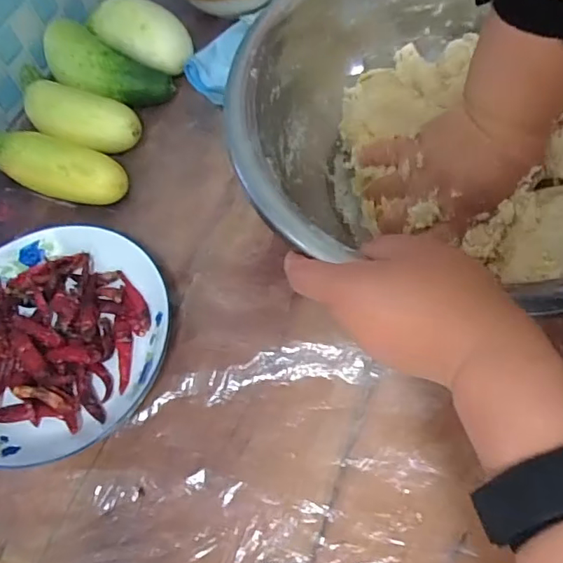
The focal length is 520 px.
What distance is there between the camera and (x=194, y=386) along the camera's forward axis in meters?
0.386

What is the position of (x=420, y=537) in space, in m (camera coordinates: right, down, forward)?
(0.088, 0.162, 0.337)

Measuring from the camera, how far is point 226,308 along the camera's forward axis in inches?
16.23

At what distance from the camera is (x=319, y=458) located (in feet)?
1.197

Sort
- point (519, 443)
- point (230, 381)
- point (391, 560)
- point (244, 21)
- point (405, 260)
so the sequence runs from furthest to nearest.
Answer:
point (244, 21)
point (230, 381)
point (391, 560)
point (405, 260)
point (519, 443)

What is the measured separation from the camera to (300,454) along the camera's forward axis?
366 millimetres

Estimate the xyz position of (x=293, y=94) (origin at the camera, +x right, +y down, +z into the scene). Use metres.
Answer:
(0.010, -0.160, 0.436)

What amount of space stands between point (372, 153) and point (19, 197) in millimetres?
319

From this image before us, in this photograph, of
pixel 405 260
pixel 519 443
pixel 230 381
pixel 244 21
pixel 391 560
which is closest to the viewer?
pixel 519 443

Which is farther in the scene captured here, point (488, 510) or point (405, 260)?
point (405, 260)

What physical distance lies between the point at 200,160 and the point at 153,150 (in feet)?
0.161

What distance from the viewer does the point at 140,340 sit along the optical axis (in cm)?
39.2

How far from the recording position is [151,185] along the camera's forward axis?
1.543 ft

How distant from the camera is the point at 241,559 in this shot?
338 mm

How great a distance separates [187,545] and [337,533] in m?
0.098

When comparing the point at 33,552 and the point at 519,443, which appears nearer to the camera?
the point at 519,443

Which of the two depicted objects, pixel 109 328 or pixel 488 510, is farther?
pixel 109 328

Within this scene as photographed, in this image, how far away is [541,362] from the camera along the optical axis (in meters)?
0.223

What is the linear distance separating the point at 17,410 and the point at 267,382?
181 millimetres

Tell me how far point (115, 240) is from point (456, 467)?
29.9 centimetres

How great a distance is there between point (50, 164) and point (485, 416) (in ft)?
1.249

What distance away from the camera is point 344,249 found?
12.16 inches

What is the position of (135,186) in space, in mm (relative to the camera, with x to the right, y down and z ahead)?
(-133, -86, 467)
